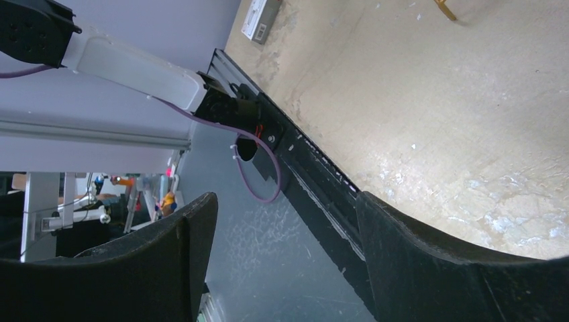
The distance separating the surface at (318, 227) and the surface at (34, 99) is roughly 70.1 centimetres.
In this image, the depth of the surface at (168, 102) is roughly 47.8 centimetres.
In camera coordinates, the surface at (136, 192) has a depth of 148.1 centimetres.
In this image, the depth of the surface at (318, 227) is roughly 47.5 centimetres.
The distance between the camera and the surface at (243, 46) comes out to 68.8 centimetres.
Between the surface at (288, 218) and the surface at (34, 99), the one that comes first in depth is the surface at (288, 218).
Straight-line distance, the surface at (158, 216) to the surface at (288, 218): 82.4 centimetres.
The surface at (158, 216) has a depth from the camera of 116.1 centimetres.
